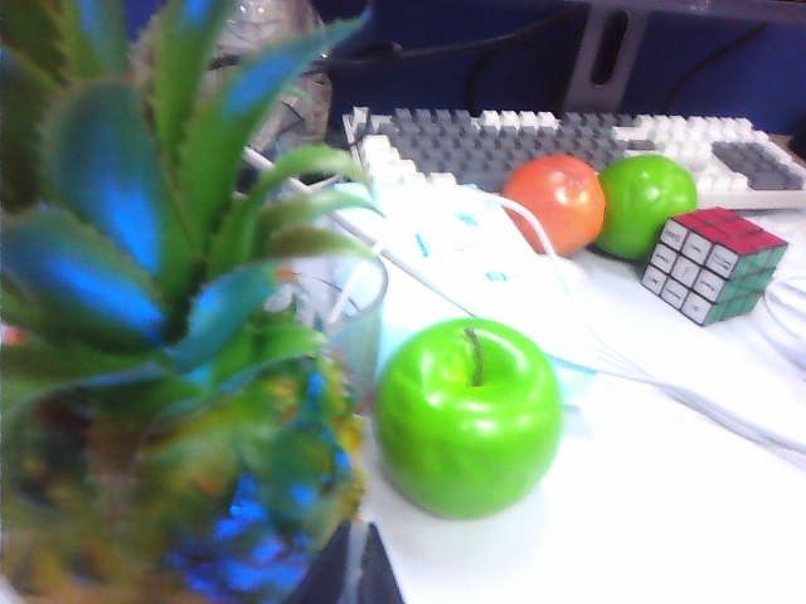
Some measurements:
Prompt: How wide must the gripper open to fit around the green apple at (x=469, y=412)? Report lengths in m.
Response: 0.073 m

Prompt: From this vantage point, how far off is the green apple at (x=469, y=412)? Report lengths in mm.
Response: 213 mm

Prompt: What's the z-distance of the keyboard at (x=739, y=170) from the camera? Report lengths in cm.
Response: 53.5 cm

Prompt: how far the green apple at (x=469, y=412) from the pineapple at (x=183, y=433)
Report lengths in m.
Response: 0.120 m

